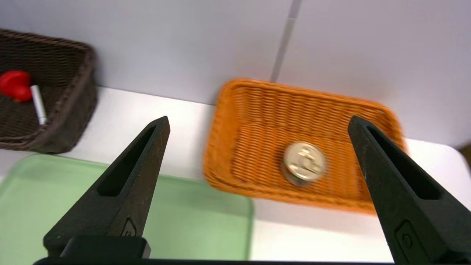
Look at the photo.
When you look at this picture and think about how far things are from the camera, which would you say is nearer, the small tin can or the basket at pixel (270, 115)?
The small tin can

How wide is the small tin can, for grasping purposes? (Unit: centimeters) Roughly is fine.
Around 7 cm

